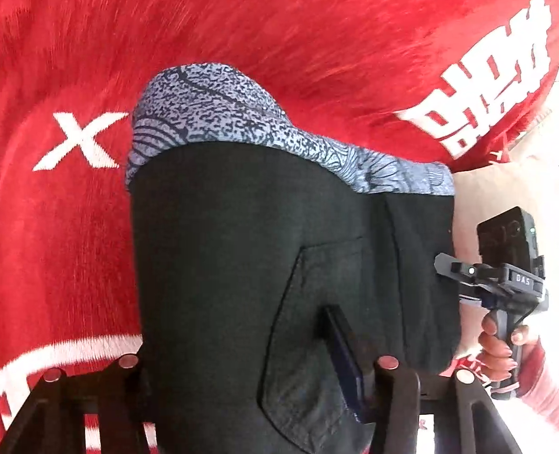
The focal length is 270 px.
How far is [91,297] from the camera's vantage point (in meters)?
0.127

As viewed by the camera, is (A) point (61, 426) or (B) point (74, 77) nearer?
(A) point (61, 426)

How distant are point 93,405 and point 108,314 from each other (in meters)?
0.093

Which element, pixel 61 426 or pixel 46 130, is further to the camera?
pixel 46 130

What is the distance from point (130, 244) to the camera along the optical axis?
150mm

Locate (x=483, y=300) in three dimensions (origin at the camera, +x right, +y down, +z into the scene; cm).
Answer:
(17.4, 5.9, 17.5)

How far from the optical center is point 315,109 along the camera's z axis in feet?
0.940

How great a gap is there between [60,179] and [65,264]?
0.058m

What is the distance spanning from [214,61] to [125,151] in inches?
4.04

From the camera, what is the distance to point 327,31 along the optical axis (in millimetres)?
180

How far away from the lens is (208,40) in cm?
16.5

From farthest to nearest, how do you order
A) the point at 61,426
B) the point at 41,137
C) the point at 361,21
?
the point at 361,21, the point at 41,137, the point at 61,426

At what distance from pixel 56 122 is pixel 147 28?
9.7cm

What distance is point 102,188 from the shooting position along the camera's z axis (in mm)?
149

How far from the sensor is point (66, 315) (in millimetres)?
116

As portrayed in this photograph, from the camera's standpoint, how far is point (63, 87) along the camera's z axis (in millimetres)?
143

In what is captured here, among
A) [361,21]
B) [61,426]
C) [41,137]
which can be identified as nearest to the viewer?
[61,426]

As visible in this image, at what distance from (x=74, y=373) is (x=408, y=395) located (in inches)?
6.58

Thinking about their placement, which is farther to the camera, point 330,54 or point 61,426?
point 330,54

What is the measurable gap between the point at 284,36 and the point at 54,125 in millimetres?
191

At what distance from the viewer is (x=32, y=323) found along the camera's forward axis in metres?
0.102

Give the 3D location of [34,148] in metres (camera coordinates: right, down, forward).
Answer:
(-0.171, -0.059, 0.128)

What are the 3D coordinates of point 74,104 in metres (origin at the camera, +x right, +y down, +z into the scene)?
(-0.155, -0.098, 0.150)
